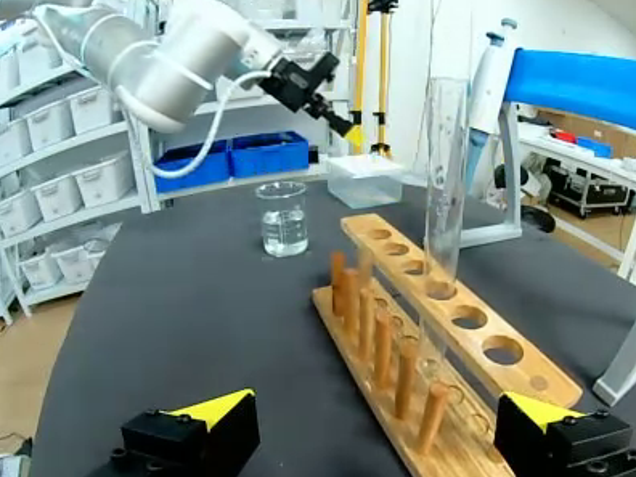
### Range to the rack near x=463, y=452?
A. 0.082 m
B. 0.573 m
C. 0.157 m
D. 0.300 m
C. 0.157 m

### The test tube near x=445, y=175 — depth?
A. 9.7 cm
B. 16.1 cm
B. 16.1 cm

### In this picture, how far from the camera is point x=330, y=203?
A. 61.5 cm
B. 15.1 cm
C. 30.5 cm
A. 61.5 cm

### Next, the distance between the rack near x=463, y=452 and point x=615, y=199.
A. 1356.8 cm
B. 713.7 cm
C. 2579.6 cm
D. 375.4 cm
D. 375.4 cm

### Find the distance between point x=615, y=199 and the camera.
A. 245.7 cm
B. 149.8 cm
A. 245.7 cm

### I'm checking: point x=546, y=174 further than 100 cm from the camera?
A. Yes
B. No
A. Yes

